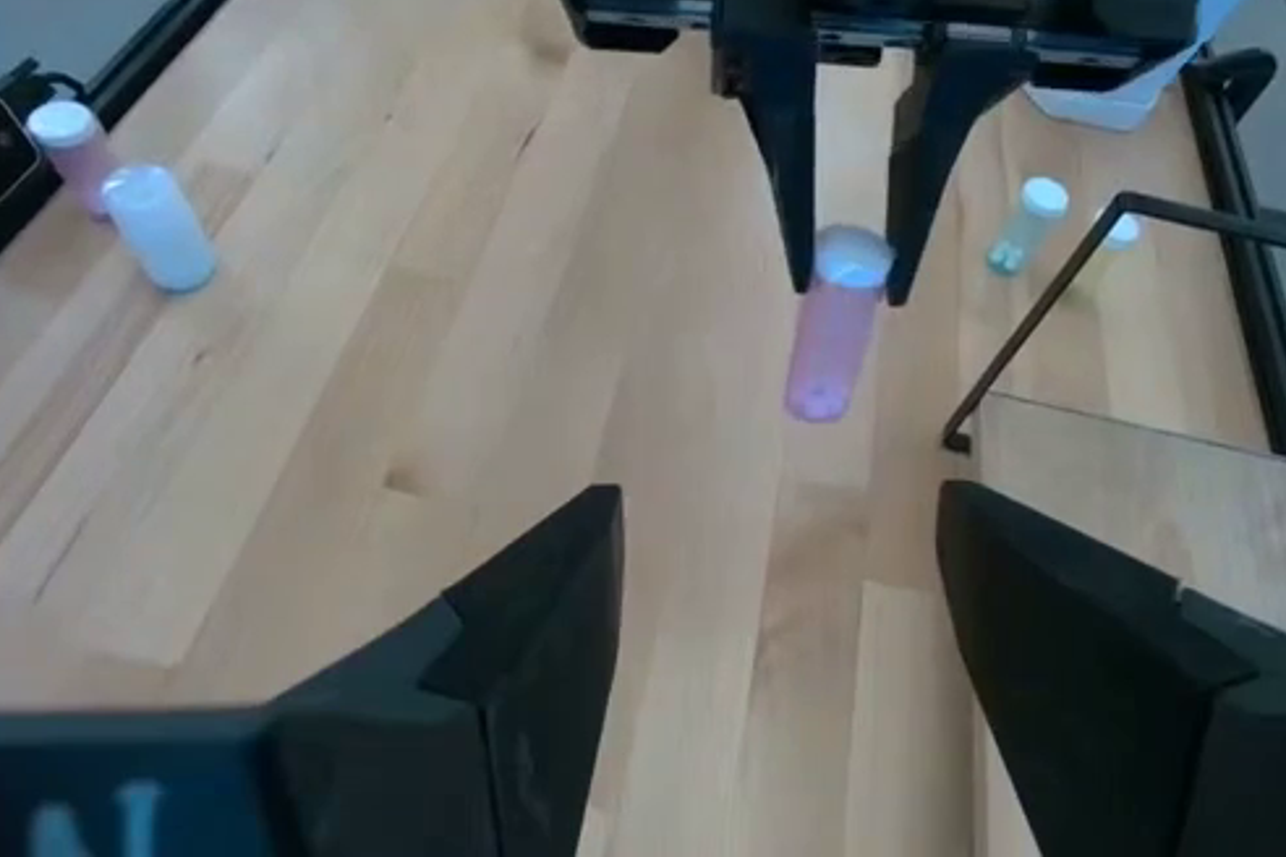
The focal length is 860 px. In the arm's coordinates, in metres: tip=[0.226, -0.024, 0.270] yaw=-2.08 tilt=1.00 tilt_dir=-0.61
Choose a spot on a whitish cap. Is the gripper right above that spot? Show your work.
Whitish cap: at (853, 259)
Going straight down, the gripper lands at: (625, 852)
Offset right in the picture ≈ 0.045 m
Offset up in the picture ≈ 0.133 m
Picture right, in the arm's axes = (cos(yaw), sin(yaw)) = (cos(-2.08), sin(-2.08)) = (-0.487, -0.873)
Picture up, in the arm's axes = (-sin(yaw), cos(yaw)) = (0.873, -0.487)
Move = offset right * picture right + offset up * picture up = 0.045 * (-0.487, -0.873) + 0.133 * (0.873, -0.487) = (0.094, -0.104) m
Target = tip + move = (0.226, -0.024) + (0.094, -0.104) = (0.320, -0.128) m
Length of the move = sqrt(0.094^2 + (-0.104)^2) = 0.140 m
Lined up (within 0.02 m)? 0.140 >= 0.02, so no
